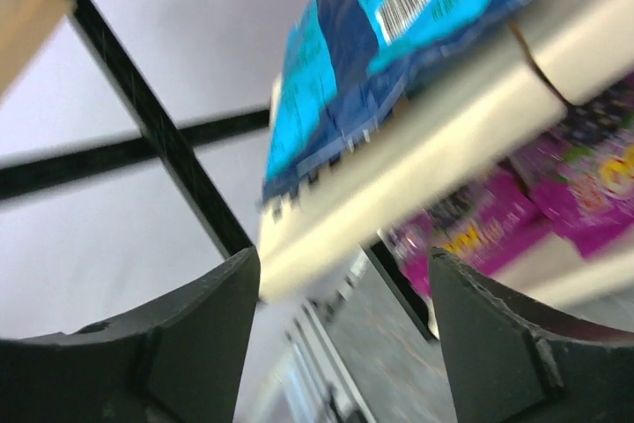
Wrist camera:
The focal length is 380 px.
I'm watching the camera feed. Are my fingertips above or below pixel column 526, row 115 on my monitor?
below
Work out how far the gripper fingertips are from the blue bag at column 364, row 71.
about 91 millimeters
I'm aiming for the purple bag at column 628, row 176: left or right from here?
right
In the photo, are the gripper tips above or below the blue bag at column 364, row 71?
below
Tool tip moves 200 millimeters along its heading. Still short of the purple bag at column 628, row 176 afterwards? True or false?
false
